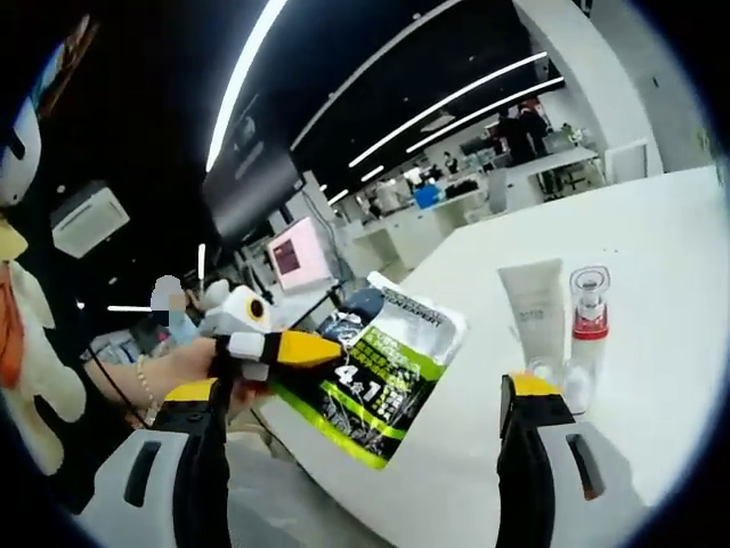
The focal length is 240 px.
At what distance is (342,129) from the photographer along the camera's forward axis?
3.613 m

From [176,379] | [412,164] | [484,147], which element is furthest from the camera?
[412,164]

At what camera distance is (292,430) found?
0.398 meters

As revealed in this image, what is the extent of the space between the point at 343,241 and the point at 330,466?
3621 mm

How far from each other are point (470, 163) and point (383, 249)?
2617 millimetres

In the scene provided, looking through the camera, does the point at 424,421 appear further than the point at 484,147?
No

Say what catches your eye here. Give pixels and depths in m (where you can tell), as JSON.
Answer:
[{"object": "pale squeeze tube", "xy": [534, 311], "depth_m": 0.173}, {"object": "clear pump bottle", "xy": [586, 330]}]

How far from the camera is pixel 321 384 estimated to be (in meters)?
0.163

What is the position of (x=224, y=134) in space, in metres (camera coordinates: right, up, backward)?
(-1.366, 1.413, -1.820)

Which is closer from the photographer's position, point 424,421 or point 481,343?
point 424,421

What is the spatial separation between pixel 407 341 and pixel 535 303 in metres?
0.119

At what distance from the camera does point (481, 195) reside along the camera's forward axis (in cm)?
234.3

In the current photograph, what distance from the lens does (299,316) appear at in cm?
67.4

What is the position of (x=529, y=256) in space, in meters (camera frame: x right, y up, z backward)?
(0.450, 0.053, -0.532)

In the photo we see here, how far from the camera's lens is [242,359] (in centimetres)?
19.1

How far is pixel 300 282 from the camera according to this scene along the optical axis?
2.944 feet

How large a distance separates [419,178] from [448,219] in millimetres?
2583

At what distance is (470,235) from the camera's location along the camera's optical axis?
3.174ft
